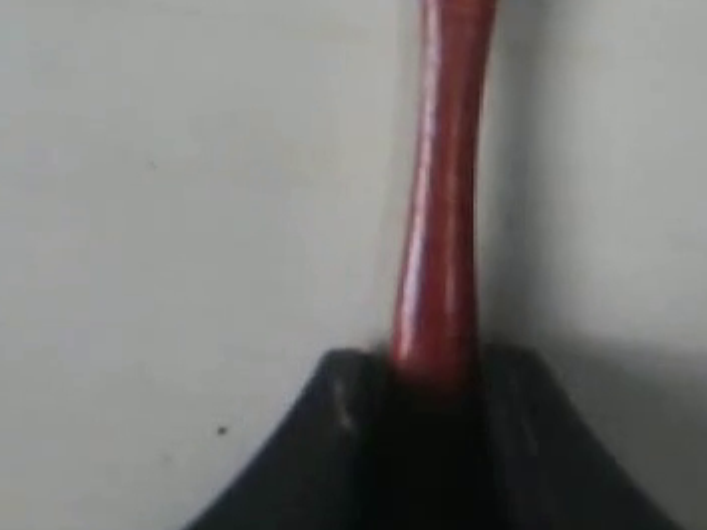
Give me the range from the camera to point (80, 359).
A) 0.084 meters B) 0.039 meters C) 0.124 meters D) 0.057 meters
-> C
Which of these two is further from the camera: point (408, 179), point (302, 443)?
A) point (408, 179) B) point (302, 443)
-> A
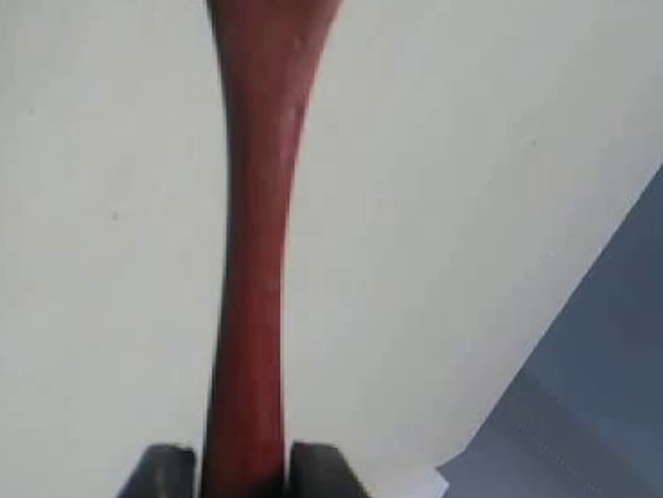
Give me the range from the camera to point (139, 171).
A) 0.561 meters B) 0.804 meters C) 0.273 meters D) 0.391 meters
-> C
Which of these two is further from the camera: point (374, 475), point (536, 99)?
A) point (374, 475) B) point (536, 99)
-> A
